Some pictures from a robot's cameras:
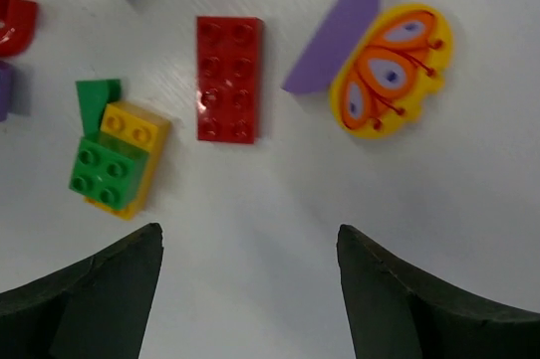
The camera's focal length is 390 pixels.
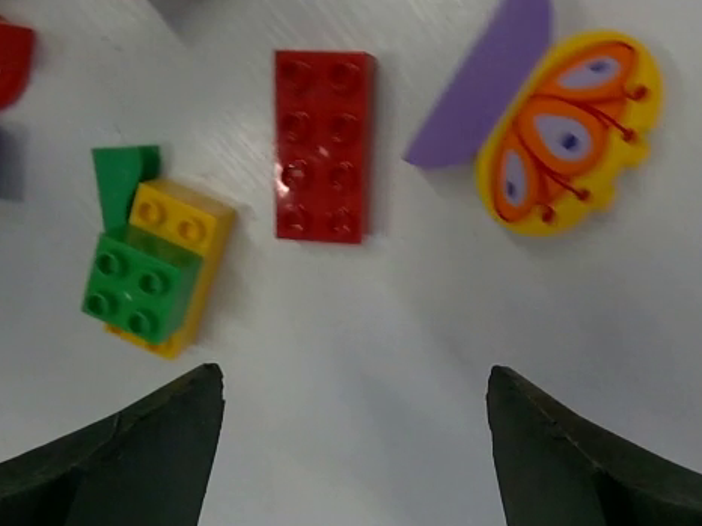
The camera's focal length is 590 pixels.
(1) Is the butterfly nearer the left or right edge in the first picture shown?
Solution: Right
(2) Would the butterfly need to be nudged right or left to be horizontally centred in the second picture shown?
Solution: Left
